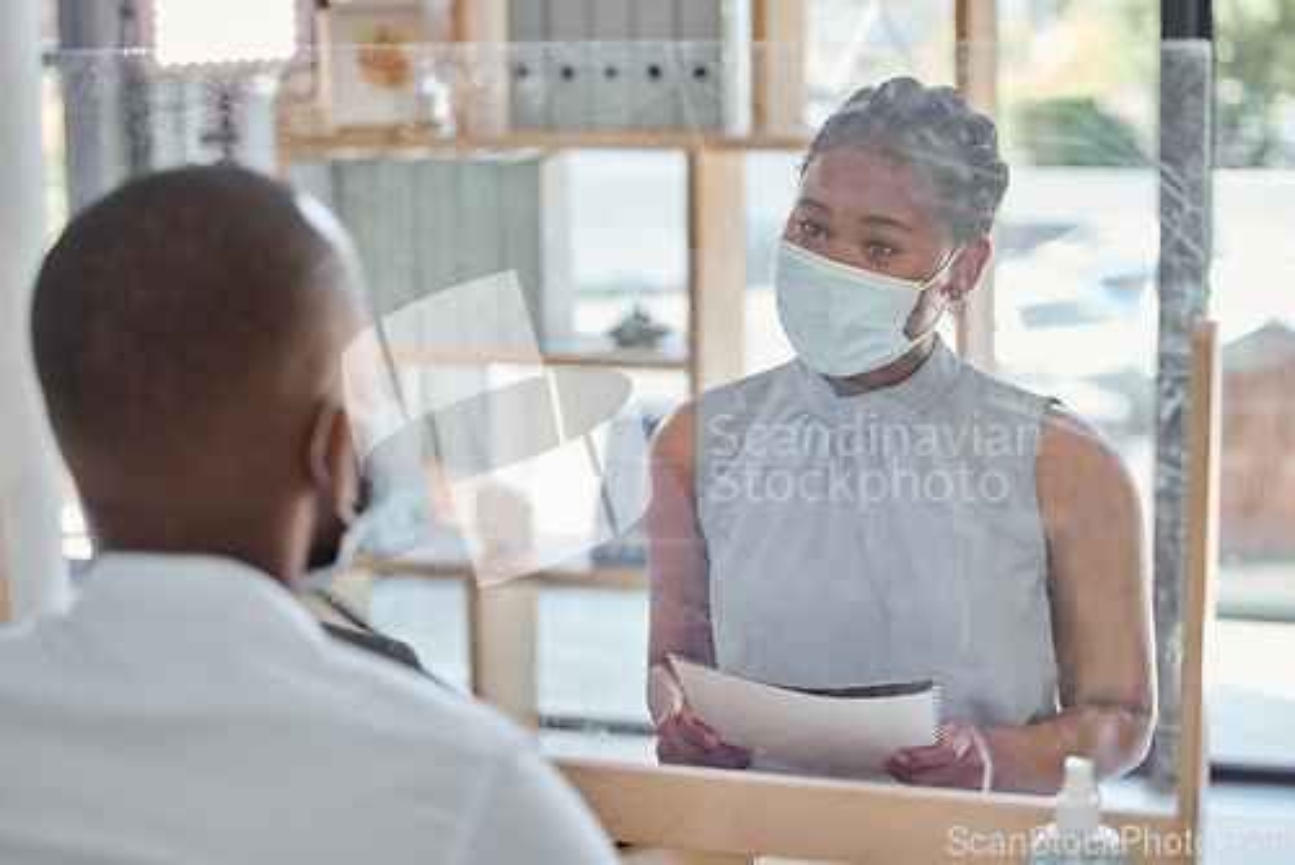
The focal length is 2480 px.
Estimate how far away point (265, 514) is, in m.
1.74
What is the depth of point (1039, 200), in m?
2.31
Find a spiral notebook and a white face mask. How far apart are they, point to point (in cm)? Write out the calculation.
Spiral notebook: at (814, 721), depth ≈ 226.9 cm
White face mask: at (845, 312), depth ≈ 230.1 cm
Difference across the image ≈ 37.7 cm
Depth difference = 230.1 − 226.9 = 3.2 cm
Distance = √(difference across the image² + depth difference²) = √(37.7² + 3.2²) = 37.8 cm
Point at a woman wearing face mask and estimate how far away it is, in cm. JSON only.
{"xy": [900, 488], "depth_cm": 230.6}
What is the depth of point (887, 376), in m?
2.30
